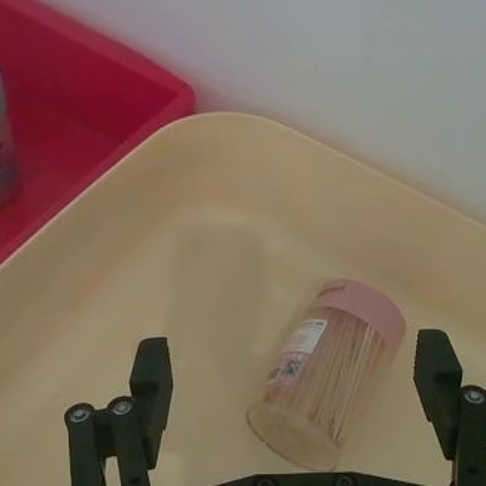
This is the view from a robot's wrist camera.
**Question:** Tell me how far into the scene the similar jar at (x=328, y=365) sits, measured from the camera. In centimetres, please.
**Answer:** About 26.3 cm.

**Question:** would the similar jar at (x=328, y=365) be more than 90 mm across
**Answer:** No.

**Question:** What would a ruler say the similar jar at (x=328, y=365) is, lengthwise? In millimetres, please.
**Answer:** About 90 mm.

